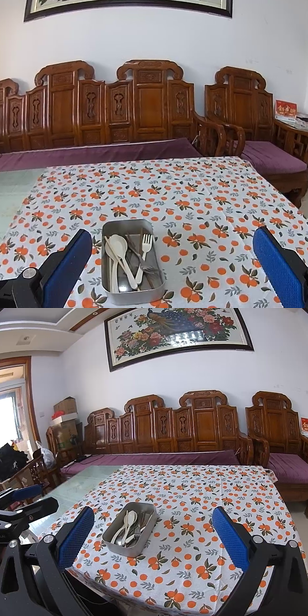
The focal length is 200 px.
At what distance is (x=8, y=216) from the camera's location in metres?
0.542

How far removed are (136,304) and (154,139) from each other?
1338 millimetres

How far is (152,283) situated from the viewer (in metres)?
0.363

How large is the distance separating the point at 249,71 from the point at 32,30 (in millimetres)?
1980

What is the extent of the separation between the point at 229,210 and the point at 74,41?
1639mm

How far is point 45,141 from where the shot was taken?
4.861 feet

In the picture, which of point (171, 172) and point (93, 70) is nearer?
point (171, 172)

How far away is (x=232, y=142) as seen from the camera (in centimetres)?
120.9

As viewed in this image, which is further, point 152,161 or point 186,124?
point 186,124

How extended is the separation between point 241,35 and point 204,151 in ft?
3.882

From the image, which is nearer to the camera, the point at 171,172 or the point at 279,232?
the point at 279,232

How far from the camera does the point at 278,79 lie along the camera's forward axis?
1652 mm

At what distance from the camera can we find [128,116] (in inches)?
60.76

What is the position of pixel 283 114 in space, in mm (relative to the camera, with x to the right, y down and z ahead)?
(1259, -420, 1664)

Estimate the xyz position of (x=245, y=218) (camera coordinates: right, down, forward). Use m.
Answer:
(0.283, 0.199, 0.554)

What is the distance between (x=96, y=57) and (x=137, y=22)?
1.431ft

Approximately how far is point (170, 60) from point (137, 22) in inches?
17.22

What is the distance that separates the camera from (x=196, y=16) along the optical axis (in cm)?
140.8

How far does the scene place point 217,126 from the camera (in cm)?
110.2

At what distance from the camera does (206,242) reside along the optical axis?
18.73 inches

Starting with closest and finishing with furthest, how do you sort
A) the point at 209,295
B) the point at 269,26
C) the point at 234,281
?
the point at 209,295 → the point at 234,281 → the point at 269,26

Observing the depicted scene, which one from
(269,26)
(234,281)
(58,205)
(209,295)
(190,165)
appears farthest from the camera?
(269,26)

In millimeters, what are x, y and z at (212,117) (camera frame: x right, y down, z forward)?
(445, -284, 1481)
